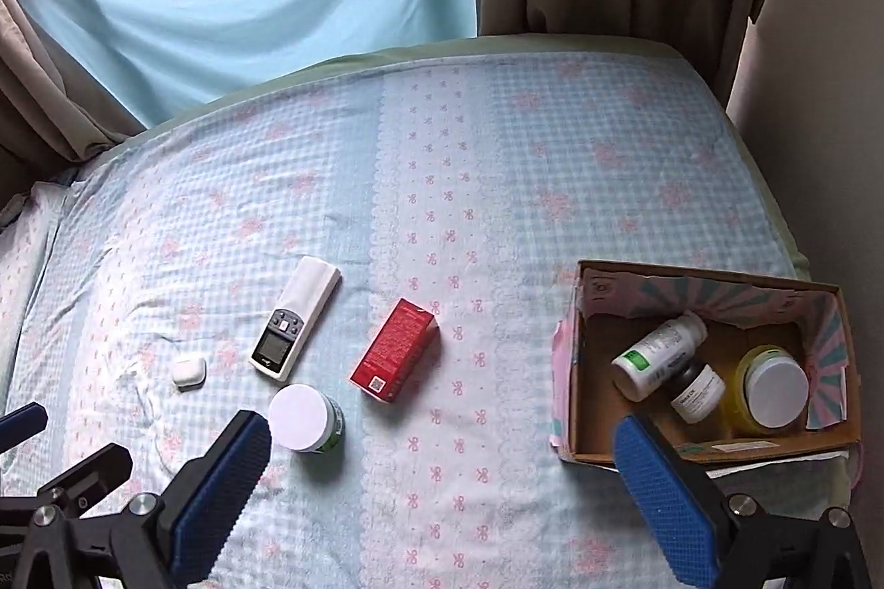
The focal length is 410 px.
(1) Is the breadth of the box at pixel 410,328 smaller than 10 centimetres?
Solution: Yes.
(2) Compute the real length of the box at pixel 410,328. Reply in plain English.
Solution: The span of the box at pixel 410,328 along its longest direction is 10.3 centimetres.
(3) Guess how far the white-lidded jar at pixel 306,421 is from the lens. Reply in plain English.
Solution: The white-lidded jar at pixel 306,421 has a depth from the camera of 38.4 centimetres.
(4) Please report the distance between the lens and the box at pixel 410,328. Reply in plain English.
Solution: The box at pixel 410,328 appears at a camera distance of 42.1 centimetres.
